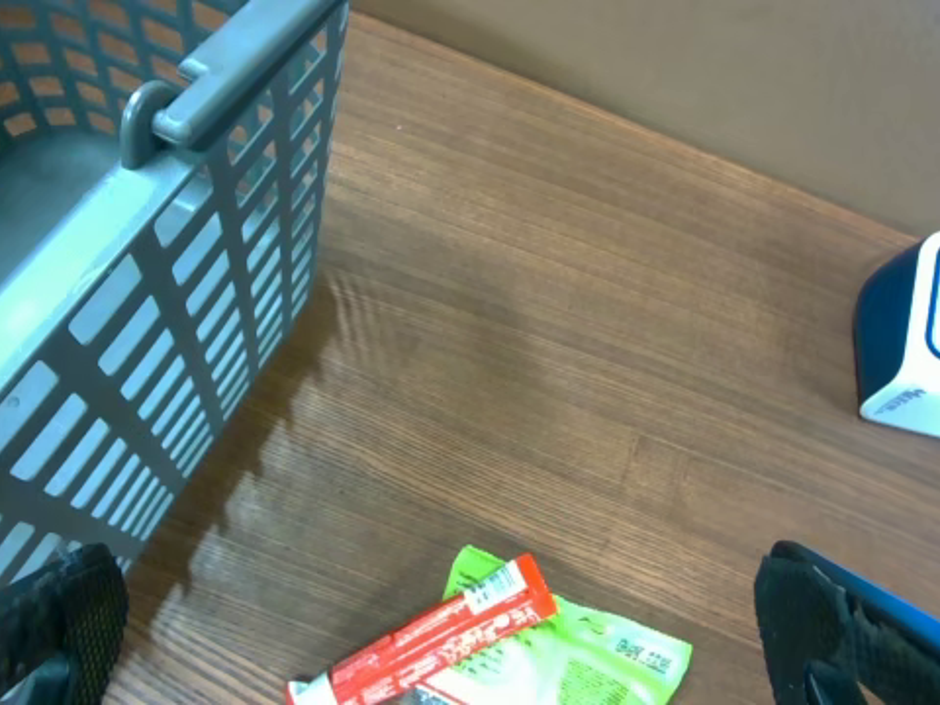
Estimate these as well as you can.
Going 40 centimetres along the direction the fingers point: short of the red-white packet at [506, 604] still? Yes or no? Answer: No
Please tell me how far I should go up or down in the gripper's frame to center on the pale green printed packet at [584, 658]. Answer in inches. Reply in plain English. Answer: The TCP, moving up or down in the gripper's own frame to center on the pale green printed packet at [584, 658], needs to go 9.1 inches down.
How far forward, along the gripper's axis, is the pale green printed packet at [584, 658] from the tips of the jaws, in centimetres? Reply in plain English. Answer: Counting only the direction the gripper points, the pale green printed packet at [584, 658] is ahead of the jaw tips by 16.7 centimetres.
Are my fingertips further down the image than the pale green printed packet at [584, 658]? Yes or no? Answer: No.
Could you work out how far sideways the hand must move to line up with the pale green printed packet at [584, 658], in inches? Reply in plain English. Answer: Seen from the wrist camera, the pale green printed packet at [584, 658] is offset from the fingertips by 3.1 inches to the right.
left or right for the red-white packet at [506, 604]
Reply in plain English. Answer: Relative to the gripper, the red-white packet at [506, 604] is on the right.
